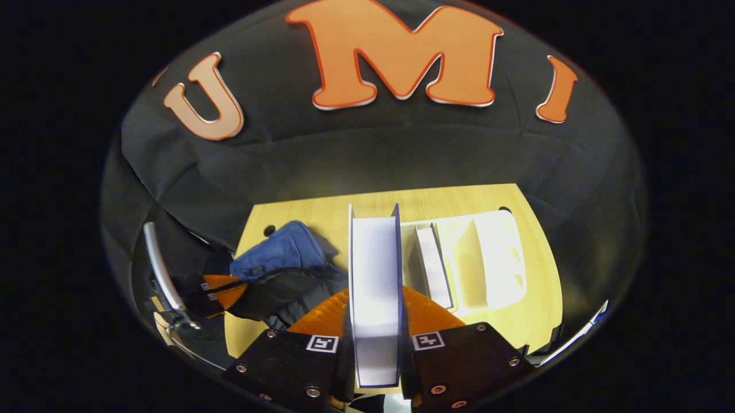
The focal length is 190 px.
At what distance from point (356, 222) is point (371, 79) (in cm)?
29.6

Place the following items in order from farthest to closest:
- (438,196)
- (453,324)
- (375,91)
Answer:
(438,196) > (375,91) > (453,324)

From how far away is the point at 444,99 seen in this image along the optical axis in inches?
10.98

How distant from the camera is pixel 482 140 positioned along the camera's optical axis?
1.243 ft

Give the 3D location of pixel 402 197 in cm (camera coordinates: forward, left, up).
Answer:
(60.0, -11.5, 5.1)

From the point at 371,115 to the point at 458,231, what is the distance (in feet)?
1.136

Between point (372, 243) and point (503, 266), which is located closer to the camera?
point (372, 243)

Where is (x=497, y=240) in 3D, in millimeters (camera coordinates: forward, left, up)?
(322, -279, -70)

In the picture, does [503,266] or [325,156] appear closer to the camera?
[503,266]

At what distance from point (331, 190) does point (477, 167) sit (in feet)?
1.561

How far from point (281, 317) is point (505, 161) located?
0.820 metres

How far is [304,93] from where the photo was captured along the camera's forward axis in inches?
10.46

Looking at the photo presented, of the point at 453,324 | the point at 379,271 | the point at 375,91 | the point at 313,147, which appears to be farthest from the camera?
the point at 313,147

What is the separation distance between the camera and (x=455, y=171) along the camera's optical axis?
0.506 metres

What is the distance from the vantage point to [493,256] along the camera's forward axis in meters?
0.310

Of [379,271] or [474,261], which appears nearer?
[379,271]

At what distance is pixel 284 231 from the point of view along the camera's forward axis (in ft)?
1.534

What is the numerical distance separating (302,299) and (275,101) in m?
0.510

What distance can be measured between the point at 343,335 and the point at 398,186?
0.548 metres

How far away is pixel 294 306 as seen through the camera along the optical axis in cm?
37.7

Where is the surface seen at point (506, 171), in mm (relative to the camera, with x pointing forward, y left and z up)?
(486, -475, 156)

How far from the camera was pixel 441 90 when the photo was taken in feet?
0.851

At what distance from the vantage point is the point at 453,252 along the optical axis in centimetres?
46.1
